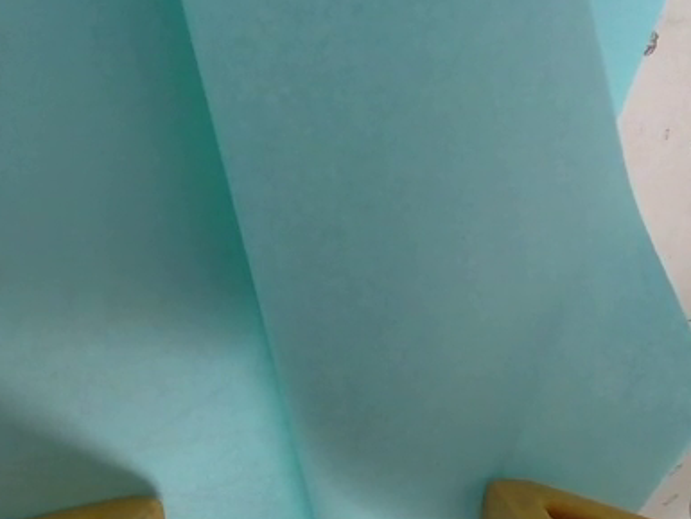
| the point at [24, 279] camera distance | 66 mm. |
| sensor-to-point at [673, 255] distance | 135 mm. |
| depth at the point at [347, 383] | 89 mm. |
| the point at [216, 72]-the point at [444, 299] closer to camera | The point at [216, 72]. |
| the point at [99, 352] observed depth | 75 mm. |
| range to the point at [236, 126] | 70 mm. |
